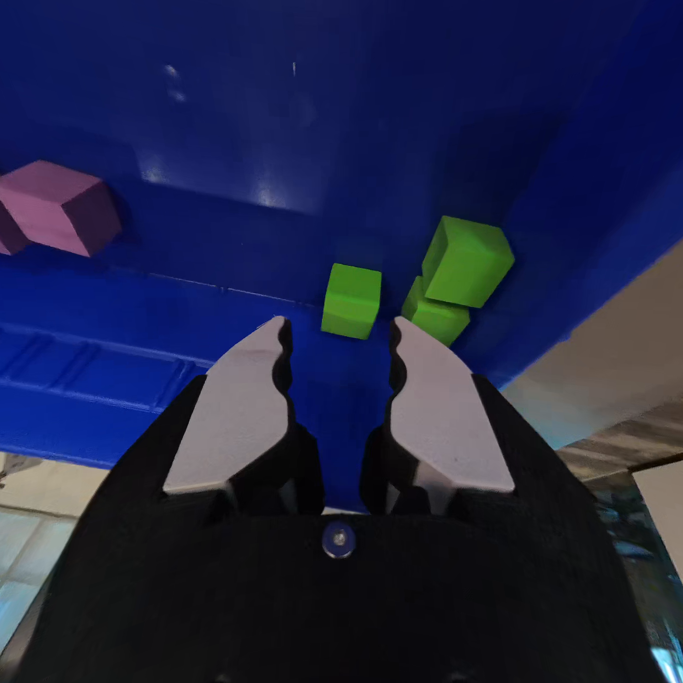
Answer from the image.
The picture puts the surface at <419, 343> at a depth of 4.2in.
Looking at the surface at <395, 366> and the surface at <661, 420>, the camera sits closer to the surface at <395, 366>.
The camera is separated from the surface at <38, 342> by 5.4in.
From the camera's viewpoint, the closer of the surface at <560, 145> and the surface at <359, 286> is the surface at <560, 145>.
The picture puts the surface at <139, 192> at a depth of 5.2in.
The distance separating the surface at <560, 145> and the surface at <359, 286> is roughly 3.3in.
